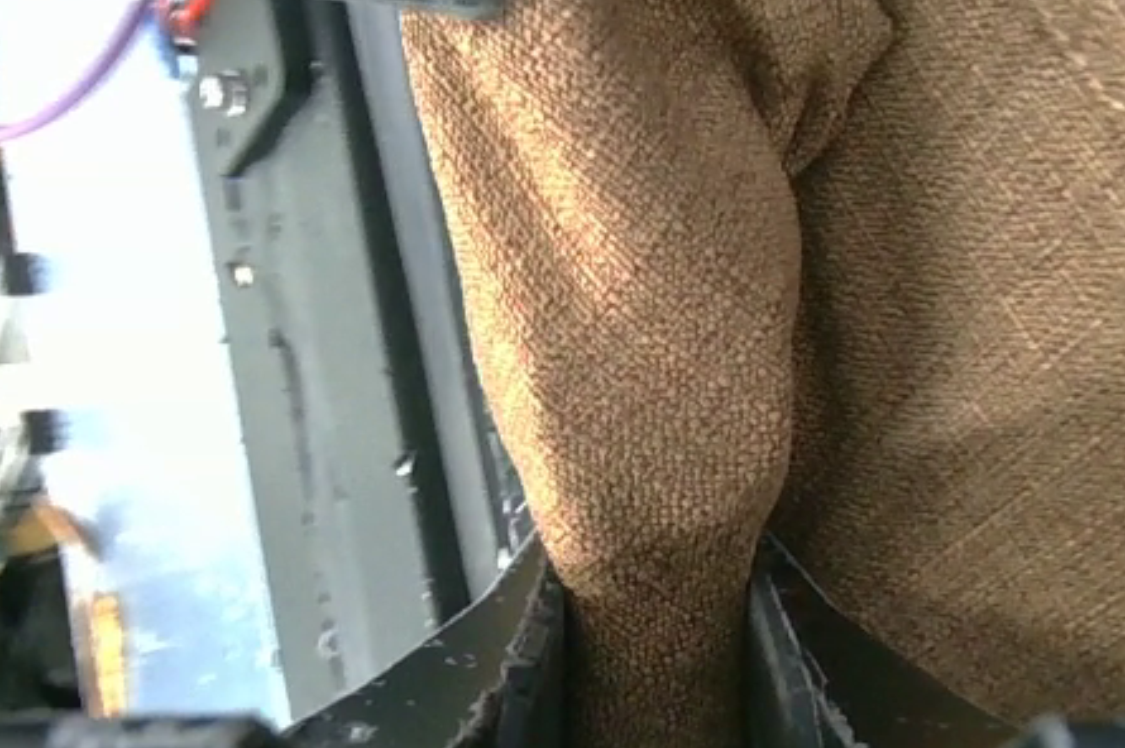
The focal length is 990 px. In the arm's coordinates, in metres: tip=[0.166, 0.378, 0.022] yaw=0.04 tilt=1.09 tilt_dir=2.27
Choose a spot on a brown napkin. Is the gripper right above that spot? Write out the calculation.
Brown napkin: pixel (870, 228)
Spot straight below the gripper: (724, 532)
Error right in the image ≈ 0.030 m
Error up in the image ≈ 0.046 m
Image right, in the arm's axes = (cos(yaw), sin(yaw)) = (cos(0.04), sin(0.04)) = (0.999, 0.040)
Image up, in the arm's axes = (-sin(yaw), cos(yaw)) = (-0.040, 0.999)
Move = error right × image right + error up × image up = 0.030 × (0.999, 0.040) + 0.046 × (-0.040, 0.999) = (0.028, 0.047) m
Target = tip + move = (0.166, 0.378) + (0.028, 0.047) = (0.194, 0.425) m
Length of the move = √(0.028² + 0.047²) = 0.055 m
Lined up (within 0.02 m)? 0.055 ≥ 0.02, so no
